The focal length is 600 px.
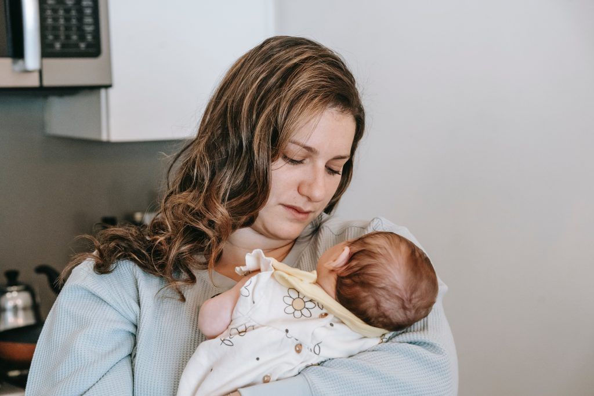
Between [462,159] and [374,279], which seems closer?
[374,279]

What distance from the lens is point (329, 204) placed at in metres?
1.49

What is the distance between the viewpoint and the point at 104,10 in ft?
5.59

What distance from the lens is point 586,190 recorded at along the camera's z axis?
145 centimetres

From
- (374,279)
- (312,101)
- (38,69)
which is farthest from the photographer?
(38,69)

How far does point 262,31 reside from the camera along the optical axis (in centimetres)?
202

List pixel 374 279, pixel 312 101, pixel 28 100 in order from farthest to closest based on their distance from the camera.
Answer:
1. pixel 28 100
2. pixel 312 101
3. pixel 374 279

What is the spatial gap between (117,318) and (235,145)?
42 cm

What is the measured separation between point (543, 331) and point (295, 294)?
0.83m

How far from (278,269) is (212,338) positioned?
0.58ft

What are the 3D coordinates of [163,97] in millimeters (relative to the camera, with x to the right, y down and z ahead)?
(-422, -318, 1881)

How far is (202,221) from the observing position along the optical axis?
128 cm

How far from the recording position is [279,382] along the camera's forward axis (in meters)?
1.00

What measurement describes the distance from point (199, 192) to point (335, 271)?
15.6 inches

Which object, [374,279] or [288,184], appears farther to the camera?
[288,184]

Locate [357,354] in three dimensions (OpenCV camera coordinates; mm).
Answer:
(110, 284, 1080)

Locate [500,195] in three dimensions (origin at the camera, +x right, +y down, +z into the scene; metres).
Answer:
(0.55, -0.01, 1.62)

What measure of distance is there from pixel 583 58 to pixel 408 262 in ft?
2.54

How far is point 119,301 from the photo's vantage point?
119 centimetres

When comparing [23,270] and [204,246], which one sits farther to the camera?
[23,270]

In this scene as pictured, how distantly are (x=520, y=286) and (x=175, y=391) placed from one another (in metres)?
0.97

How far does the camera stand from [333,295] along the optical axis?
106 centimetres

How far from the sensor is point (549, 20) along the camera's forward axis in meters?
1.48
